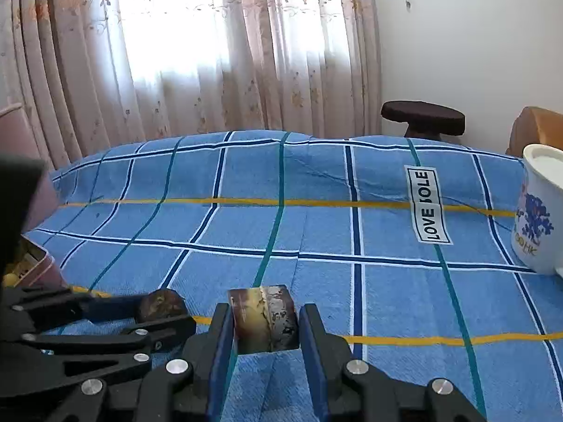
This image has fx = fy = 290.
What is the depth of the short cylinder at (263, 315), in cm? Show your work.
Physical span ≈ 3.0 cm
Endpoints: (260, 286), (267, 352)
Apparent span = √((267 - 260)² + (352 - 286)²) = 66 px
Depth = focal length · physical span / apparent span = 290 · 3.0 / 66 = 13.2 cm
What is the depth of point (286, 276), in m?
0.222
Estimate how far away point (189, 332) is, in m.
0.173
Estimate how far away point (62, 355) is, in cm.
9.9
